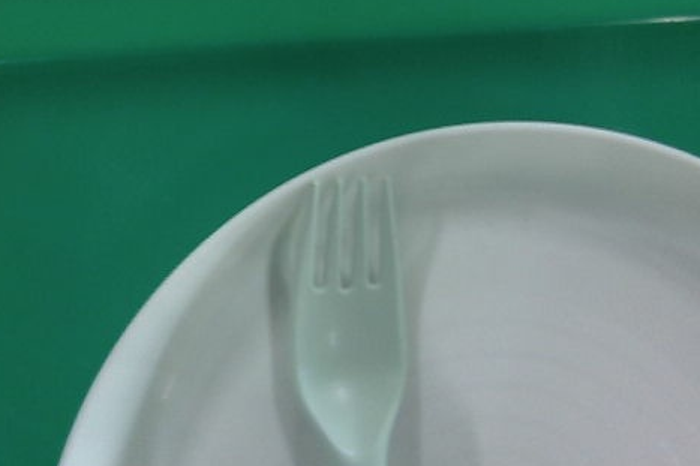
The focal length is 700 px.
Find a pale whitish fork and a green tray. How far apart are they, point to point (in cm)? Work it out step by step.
Pale whitish fork: at (348, 294), depth ≈ 14.9 cm
Green tray: at (78, 80), depth ≈ 16.3 cm
Gap across the image ≈ 7.9 cm
Depth gap = 16.3 - 14.9 = 1.4 cm
Distance = sqrt(gap across the image^2 + depth gap^2) = sqrt(7.9^2 + 1.4^2) = 8.0 cm
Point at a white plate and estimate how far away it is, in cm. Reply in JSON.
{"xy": [601, 282], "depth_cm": 15.3}
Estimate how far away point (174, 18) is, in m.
0.15
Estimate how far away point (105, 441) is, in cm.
14.3
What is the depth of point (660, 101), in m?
0.16
